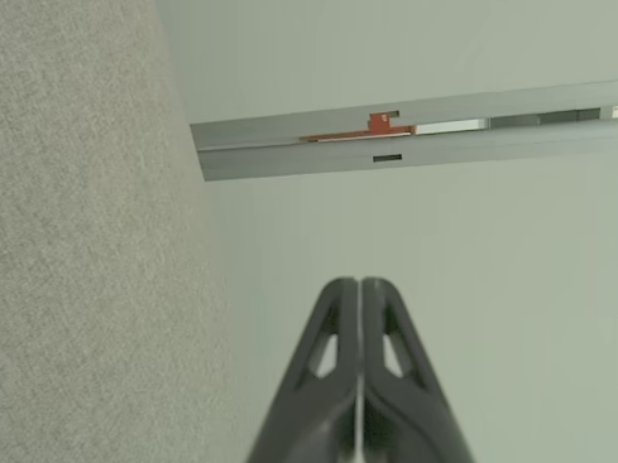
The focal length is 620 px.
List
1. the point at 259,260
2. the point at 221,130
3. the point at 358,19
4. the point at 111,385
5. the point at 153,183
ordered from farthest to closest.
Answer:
the point at 259,260, the point at 221,130, the point at 358,19, the point at 153,183, the point at 111,385

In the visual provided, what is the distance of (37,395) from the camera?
0.225 m

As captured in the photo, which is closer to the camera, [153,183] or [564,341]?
[153,183]

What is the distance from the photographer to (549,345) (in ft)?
2.796

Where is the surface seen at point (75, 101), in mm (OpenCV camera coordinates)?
(-99, -56, 269)

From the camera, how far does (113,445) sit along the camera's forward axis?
0.883 ft

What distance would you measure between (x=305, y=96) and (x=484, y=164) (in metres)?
0.230

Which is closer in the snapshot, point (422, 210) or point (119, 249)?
point (119, 249)

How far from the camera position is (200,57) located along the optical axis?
0.723 metres

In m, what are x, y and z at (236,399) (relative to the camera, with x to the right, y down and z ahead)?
(-0.051, 0.121, 0.438)

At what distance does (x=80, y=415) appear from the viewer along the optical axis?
0.249 m

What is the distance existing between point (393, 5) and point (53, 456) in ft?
1.907

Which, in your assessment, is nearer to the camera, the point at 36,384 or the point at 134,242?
the point at 36,384

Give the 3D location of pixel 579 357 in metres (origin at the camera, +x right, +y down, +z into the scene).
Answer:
(0.390, 0.181, 0.857)

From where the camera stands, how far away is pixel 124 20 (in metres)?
0.326

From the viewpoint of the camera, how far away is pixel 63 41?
26.5 centimetres

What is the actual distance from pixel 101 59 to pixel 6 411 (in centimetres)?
16.7

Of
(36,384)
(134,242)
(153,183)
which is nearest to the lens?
(36,384)

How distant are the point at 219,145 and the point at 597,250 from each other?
499 mm

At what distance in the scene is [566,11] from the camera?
652 millimetres

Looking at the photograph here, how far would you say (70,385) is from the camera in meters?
0.245

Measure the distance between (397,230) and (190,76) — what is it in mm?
317

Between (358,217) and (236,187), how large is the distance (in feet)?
0.525
